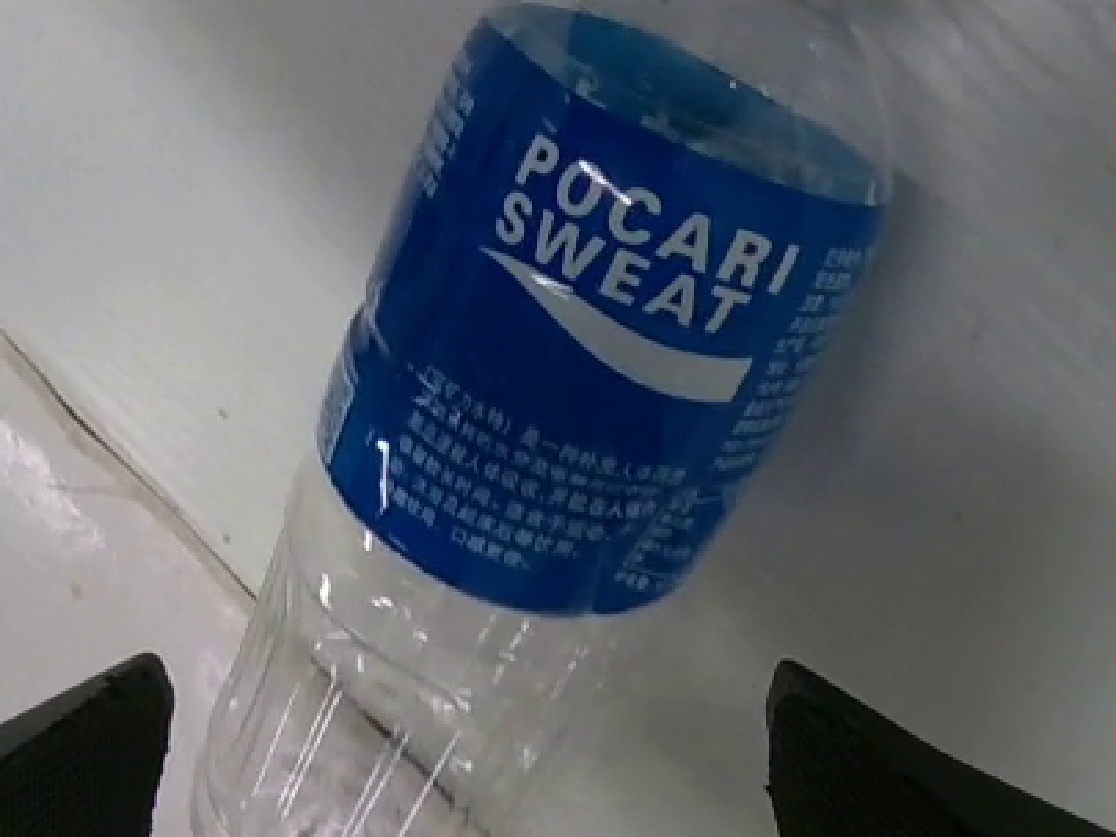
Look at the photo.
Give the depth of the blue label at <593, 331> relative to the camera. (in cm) 12.9
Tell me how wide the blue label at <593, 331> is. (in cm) 5.8
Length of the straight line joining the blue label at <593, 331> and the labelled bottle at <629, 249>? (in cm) 1.1
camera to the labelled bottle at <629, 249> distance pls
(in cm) 12.3
